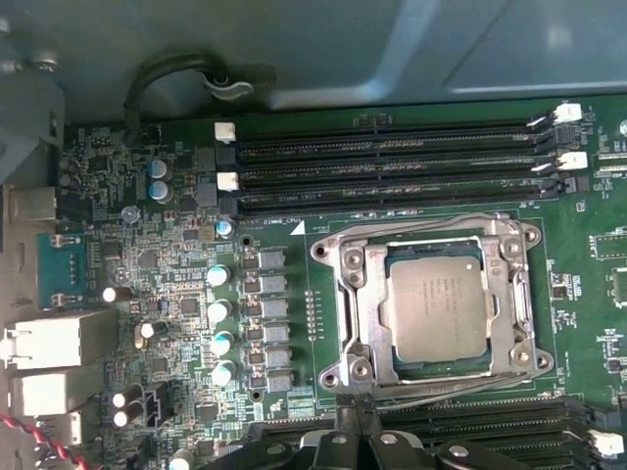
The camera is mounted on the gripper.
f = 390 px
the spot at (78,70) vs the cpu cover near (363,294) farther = The cpu cover near (363,294).
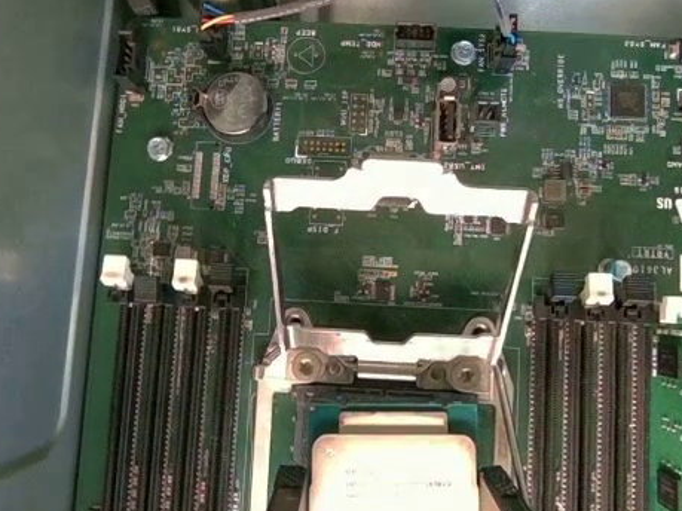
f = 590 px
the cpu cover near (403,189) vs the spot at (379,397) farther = The spot at (379,397).
